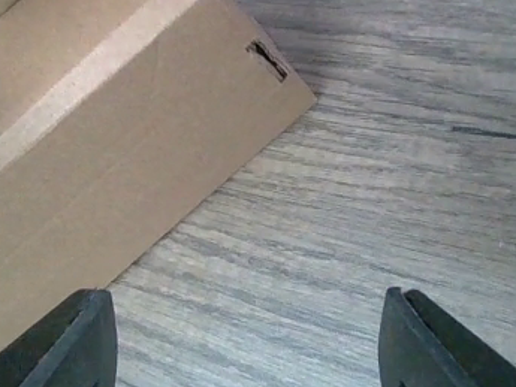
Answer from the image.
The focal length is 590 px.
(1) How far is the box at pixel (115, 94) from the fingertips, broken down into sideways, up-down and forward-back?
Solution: To get to the box at pixel (115, 94): 3.6 cm to the left, 0.8 cm up and 7.6 cm forward.
